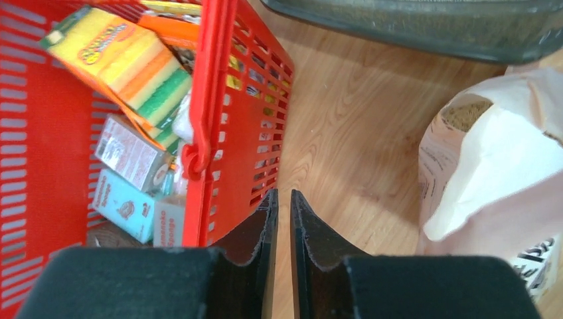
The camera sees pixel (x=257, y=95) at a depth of 30.0 cm.
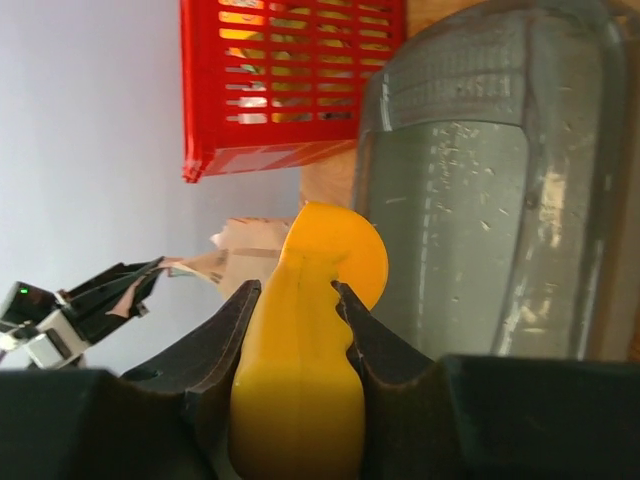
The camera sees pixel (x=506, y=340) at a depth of 23.3 cm.
